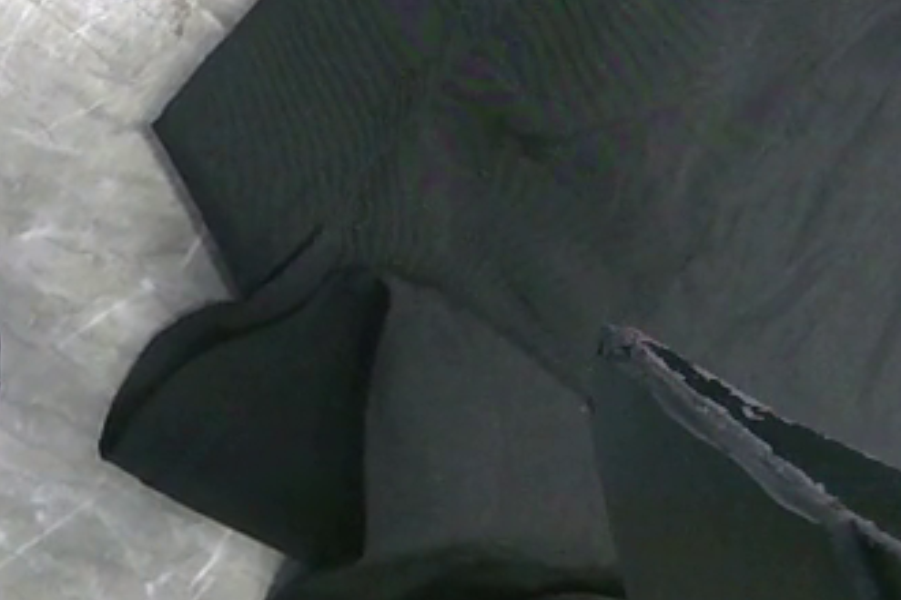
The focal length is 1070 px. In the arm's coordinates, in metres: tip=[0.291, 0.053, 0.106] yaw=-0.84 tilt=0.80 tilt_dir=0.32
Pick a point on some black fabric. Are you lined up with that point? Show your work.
Black fabric: at (763, 31)
Spot straight below the gripper: (145, 229)
Error right in the picture ≈ 0.141 m
Error up in the picture ≈ 0.046 m
Picture right, in the arm's axes = (cos(yaw), sin(yaw)) = (cos(-0.84), sin(-0.84)) = (0.667, -0.745)
Picture up, in the arm's axes = (-sin(yaw), cos(yaw)) = (0.745, 0.667)
Move = error right * picture right + error up * picture up = 0.141 * (0.667, -0.745) + 0.046 * (0.745, 0.667) = (0.128, -0.074) m
Target = tip + move = (0.291, 0.053) + (0.128, -0.074) = (0.419, -0.021) m
Length of the move = sqrt(0.128^2 + (-0.074)^2) = 0.148 m
Lined up (within 0.02 m)? 0.148 >= 0.02, so no
